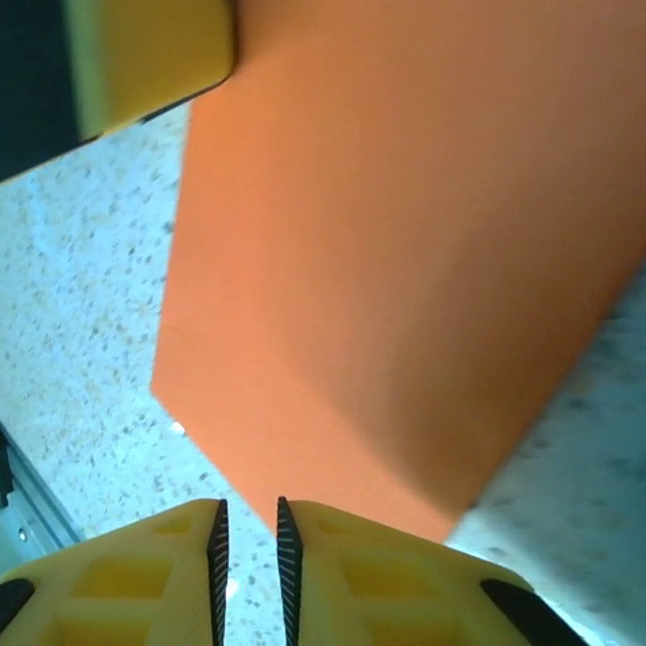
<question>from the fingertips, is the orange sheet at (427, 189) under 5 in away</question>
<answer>yes</answer>
